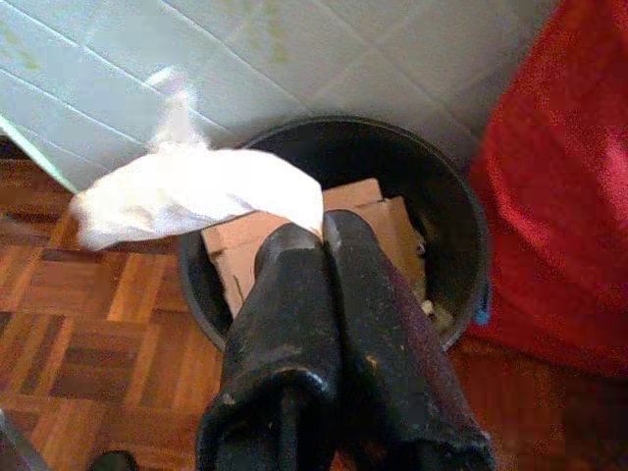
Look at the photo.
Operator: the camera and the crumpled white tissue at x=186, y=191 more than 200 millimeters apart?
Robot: No
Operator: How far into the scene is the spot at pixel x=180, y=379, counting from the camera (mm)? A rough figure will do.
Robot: 619
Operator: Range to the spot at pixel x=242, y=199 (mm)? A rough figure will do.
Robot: 91
